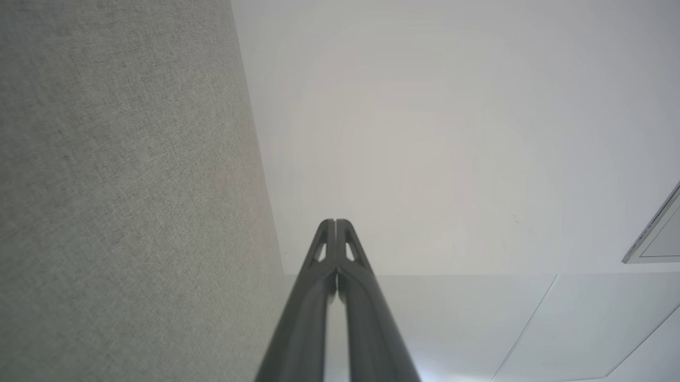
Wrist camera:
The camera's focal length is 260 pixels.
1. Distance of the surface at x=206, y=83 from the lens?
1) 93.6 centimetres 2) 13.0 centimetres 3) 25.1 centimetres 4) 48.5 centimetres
3)
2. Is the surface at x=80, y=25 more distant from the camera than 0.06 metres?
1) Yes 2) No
1)
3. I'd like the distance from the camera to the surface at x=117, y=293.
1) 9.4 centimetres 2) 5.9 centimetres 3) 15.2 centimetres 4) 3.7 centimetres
3)
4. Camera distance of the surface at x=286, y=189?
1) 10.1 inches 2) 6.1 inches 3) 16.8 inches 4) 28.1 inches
4)
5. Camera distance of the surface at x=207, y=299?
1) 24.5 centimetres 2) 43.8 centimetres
1)
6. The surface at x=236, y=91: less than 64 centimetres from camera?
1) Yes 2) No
1)
